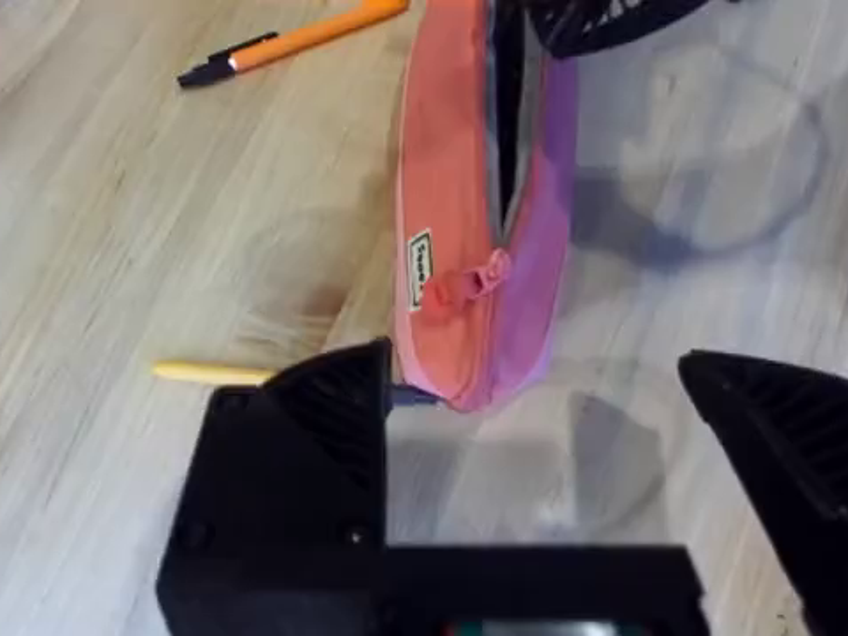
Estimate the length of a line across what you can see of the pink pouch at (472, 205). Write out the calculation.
True size ~ 8.2 cm
Edge pixels: (396, 201), (568, 210)
Size in the image = sqrt((568 - 396)**2 + (210 - 201)**2) = 172 px
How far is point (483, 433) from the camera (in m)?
0.33
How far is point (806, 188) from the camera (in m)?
0.36
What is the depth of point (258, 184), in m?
0.36
